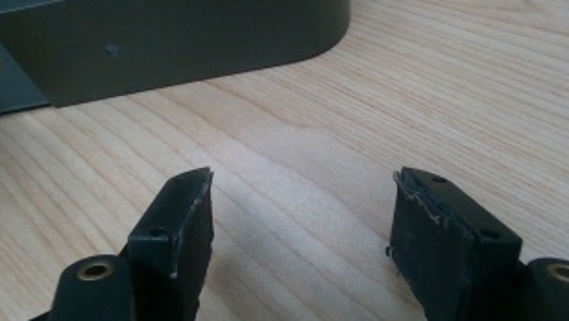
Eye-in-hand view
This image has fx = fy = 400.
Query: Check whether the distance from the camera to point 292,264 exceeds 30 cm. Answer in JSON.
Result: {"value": false}
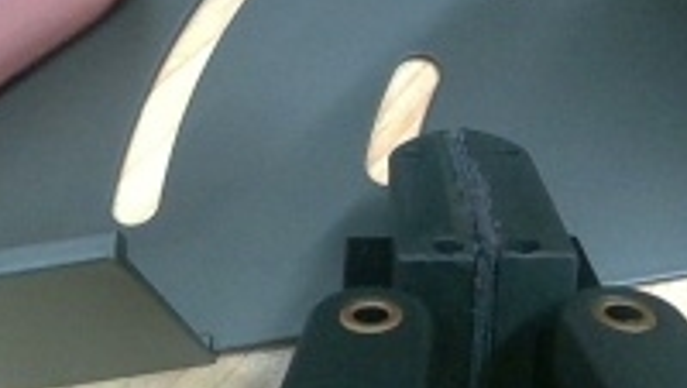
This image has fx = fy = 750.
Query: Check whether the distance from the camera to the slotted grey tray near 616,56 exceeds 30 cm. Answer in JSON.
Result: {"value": false}
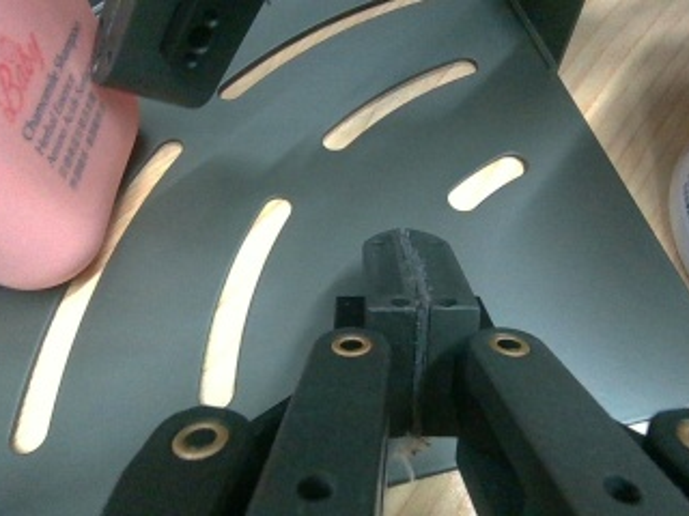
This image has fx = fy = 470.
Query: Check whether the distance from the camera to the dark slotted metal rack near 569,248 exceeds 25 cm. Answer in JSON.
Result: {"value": false}
